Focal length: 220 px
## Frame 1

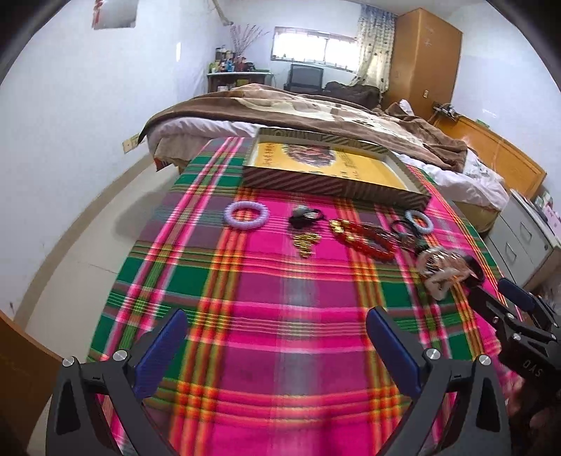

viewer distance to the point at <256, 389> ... 12.9 centimeters
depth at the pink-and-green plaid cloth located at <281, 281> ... 19.9 centimeters
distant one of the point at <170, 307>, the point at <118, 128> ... The point at <118, 128>
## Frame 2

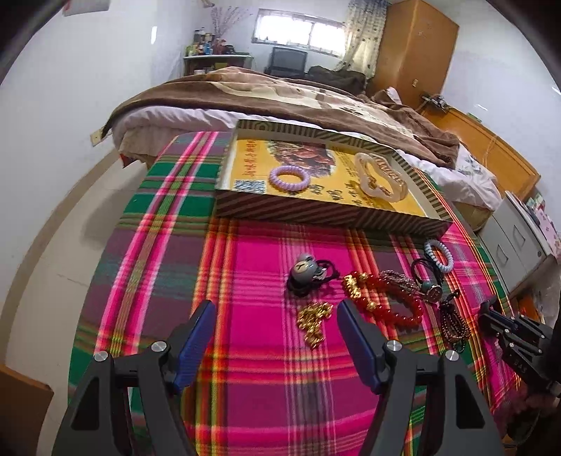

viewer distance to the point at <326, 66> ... 190.8 centimeters
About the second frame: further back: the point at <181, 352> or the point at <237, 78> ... The point at <237, 78>
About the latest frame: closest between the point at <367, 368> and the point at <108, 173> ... The point at <367, 368>
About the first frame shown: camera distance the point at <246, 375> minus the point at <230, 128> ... -54.9 centimeters
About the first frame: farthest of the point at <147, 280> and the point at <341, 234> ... The point at <341, 234>
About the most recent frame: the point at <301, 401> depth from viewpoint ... 11.7 centimeters
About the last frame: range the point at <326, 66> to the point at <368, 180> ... 267.9 centimeters
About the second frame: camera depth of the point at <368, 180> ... 28.6 centimeters
